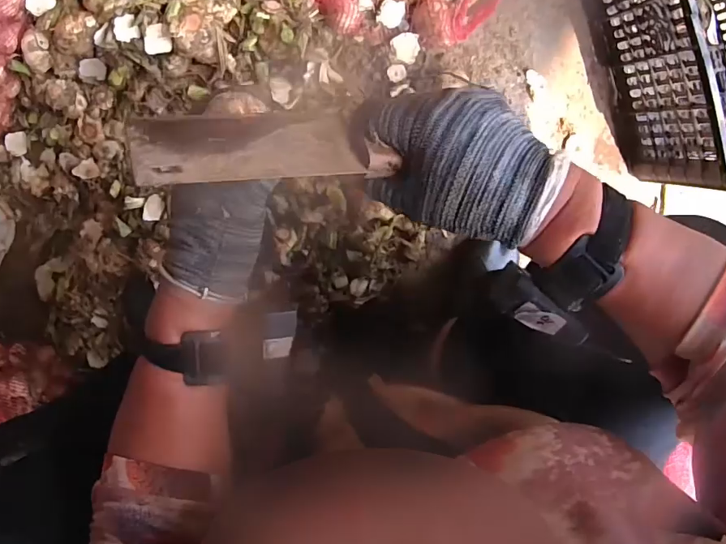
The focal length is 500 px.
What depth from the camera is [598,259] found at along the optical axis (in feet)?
0.852

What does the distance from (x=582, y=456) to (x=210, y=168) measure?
0.821ft

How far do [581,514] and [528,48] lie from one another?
61.9 centimetres

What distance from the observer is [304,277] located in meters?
0.621

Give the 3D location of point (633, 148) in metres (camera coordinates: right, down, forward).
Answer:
(0.413, -0.174, 0.659)

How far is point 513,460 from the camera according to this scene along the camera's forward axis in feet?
0.807

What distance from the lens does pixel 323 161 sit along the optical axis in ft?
0.900

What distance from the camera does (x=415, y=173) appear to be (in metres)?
0.281

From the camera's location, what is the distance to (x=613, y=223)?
0.848 feet

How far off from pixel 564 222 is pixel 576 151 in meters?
0.472

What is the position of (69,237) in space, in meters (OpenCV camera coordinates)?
(-0.405, -0.040, 0.606)

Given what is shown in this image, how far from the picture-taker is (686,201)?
70.3 centimetres

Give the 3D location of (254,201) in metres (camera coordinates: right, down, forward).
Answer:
(-0.065, -0.042, 0.292)

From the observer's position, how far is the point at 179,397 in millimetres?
294

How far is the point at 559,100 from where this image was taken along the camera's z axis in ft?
2.129
